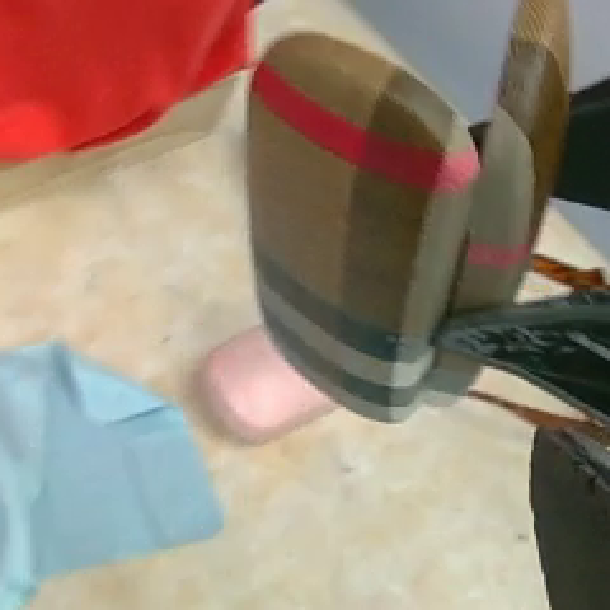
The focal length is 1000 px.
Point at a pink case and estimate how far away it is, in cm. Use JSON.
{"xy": [260, 400], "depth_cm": 56.4}
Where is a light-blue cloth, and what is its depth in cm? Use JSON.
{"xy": [80, 466], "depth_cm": 53.3}
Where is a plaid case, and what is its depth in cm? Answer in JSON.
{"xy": [362, 161], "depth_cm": 22.5}
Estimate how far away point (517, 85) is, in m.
0.213
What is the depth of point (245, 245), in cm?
68.1
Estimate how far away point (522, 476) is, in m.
0.639
